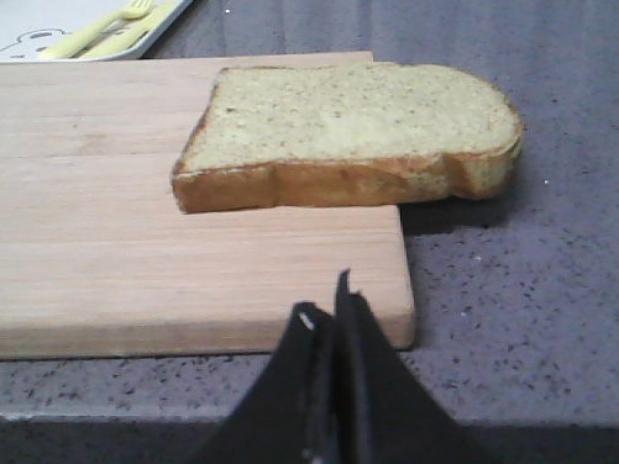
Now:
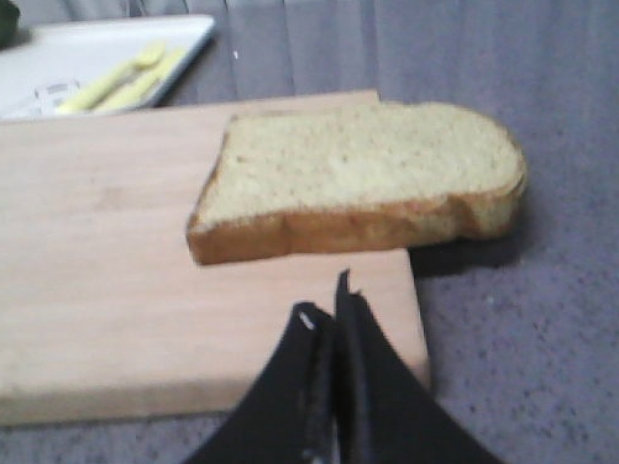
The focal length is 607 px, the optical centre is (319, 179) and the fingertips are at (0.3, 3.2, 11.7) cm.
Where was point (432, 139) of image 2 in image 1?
[428, 99]
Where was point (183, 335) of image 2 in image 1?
[164, 278]
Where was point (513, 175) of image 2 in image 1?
[508, 137]
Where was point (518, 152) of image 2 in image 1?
[514, 115]
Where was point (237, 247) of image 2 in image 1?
[224, 195]
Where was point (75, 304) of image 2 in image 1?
[54, 243]
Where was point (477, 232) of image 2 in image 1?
[469, 191]
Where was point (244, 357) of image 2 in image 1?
[226, 302]
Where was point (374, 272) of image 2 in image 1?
[364, 226]
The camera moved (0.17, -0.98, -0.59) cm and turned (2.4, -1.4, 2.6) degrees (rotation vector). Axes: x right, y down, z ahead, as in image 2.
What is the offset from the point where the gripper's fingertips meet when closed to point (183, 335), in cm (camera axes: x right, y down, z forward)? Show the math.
Match in image 1: (164, 278)
Lens distortion: small
With the camera's turn undone = (164, 278) rotated by (-2.4, 1.4, -2.6) degrees = (184, 310)
Parallax in y = 310 − 335 = -25 px
Pixels from centre = 310 − 179 = 131 px
Depth = (focal length × move down − pixels from centre × move ahead) ÷ parallax = (607 × (-0.98) − 131 × (-0.59)) ÷ (-25) = (-594.86 − (-77.29)) ÷ (-25) = -517.57 ÷ (-25) = 20.7 cm
Right of the camera = (x − centre x) × depth ÷ focal length = (183 − 319) × 20.7 ÷ 607 = -4.6 cm
Down from the camera = (y − centre y) × depth ÷ focal length = (335 − 179) × 20.7 ÷ 607 = 5.3 cm
From the fingertips = (right, down, depth) − fingertips = (-4.6, 5.3, 20.7) − (0.3, 3.2, 11.7) = (-4.9, 2.1, 9.0) cm
Would the fingertips close on that exact spot? no
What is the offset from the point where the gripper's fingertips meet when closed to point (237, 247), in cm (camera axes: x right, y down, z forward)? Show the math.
Match in image 1: (224, 195)
Lens distortion: small
With the camera's turn undone = (224, 195) rotated by (-2.4, 1.4, -2.6) degrees = (240, 224)
Parallax in y = 224 − 247 = -23 px
Pixels from centre = 224 − 179 = 45 px
Depth = (focal length × move down − pixels from centre × move ahead) ÷ parallax = (607 × (-0.98) − 45 × (-0.59)) ÷ (-23) = (-594.86 − (-26.55)) ÷ (-23) = -568.31 ÷ (-23) = 24.7 cm
Right of the camera = (x − centre x) × depth ÷ focal length = (237 − 319) × 24.7 ÷ 607 = -3.3 cm
Down from the camera = (y − centre y) × depth ÷ focal length = (247 − 179) × 24.7 ÷ 607 = 2.8 cm
From the fingertips = (right, down, depth) − fingertips = (-3.3, 2.8, 24.7) − (0.3, 3.2, 11.7) = (-3.6, -0.4, 13.0) cm
Would the fingertips close on that exact spot? no
